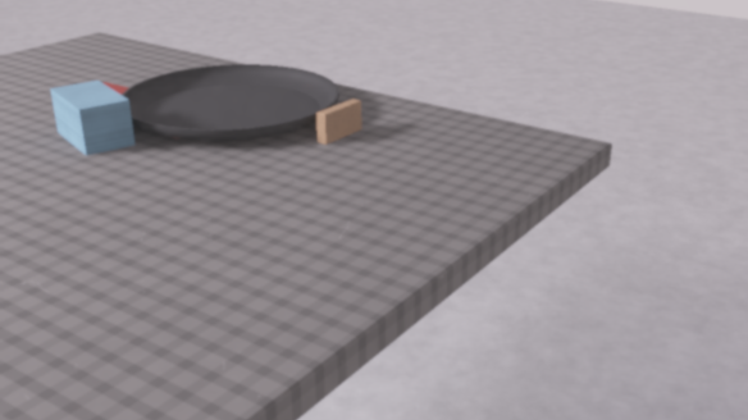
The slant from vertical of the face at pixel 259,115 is 90 degrees.
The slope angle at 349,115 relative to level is 90 degrees.
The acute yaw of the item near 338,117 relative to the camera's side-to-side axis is 52 degrees.
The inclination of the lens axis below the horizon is 25 degrees.
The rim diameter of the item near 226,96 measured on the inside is 25.2 cm.
